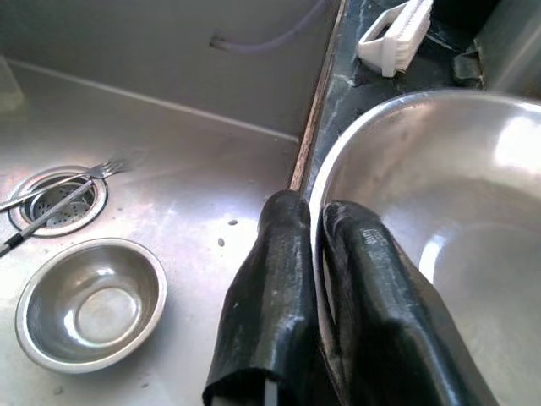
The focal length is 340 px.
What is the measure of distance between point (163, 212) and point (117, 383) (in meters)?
0.18

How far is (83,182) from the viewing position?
0.42m

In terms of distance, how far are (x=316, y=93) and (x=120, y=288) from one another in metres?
0.27

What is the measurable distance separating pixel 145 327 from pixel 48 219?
193 millimetres

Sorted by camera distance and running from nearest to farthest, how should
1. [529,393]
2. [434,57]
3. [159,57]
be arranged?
[529,393], [434,57], [159,57]

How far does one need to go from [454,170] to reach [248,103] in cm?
36.0

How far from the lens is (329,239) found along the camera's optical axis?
83 millimetres

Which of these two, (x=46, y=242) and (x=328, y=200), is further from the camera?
(x=46, y=242)

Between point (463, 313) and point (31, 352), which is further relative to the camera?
point (31, 352)

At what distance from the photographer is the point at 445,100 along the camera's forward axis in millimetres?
138

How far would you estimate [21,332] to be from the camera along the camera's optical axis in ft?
0.90

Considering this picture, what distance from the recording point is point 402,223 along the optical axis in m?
0.14

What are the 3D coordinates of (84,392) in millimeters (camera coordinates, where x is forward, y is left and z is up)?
(289, 160, -170)

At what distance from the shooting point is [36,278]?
30.7 cm

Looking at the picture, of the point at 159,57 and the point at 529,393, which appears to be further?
the point at 159,57

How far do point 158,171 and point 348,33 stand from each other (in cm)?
29.8

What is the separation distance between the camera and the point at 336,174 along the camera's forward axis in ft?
0.39

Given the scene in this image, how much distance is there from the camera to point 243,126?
19.77 inches

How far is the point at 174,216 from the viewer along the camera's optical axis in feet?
1.32

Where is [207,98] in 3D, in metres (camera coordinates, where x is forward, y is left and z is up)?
(0.485, 0.089, 0.145)

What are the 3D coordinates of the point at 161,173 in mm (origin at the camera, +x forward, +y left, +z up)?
(439, 141, 32)

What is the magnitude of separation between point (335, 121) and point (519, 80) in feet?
0.36

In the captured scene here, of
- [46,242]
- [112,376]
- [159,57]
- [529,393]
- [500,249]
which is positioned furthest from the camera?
[159,57]
